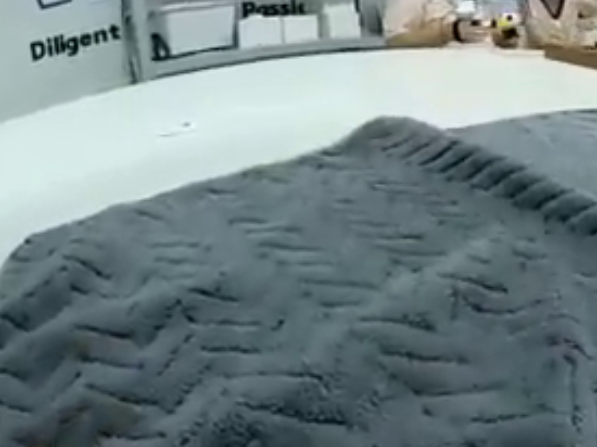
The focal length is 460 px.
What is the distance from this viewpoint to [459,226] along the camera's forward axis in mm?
233

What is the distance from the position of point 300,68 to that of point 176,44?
1610 mm

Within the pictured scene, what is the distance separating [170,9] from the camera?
2132mm

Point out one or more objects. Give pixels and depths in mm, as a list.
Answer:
- counter [174,139]: 457 mm
- grey towel [391,378]: 143 mm

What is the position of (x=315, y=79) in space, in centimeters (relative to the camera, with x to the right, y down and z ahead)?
(2.6, -24.1, 74.0)

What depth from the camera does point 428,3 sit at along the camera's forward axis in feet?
5.03

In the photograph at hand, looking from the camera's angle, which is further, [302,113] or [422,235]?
[302,113]

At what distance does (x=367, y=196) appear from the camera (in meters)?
0.28

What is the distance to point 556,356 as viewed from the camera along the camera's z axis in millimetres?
140

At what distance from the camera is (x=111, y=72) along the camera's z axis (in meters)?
2.44

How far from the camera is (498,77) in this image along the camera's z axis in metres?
0.76

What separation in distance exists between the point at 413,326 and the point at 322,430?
0.06 m

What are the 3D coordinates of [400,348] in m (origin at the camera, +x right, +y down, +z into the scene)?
(0.036, 0.044, 0.156)

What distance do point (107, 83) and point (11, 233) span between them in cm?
248.8

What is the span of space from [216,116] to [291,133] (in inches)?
5.67

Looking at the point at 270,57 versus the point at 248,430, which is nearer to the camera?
the point at 248,430

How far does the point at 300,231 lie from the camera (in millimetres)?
242

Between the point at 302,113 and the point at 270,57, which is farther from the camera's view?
the point at 270,57
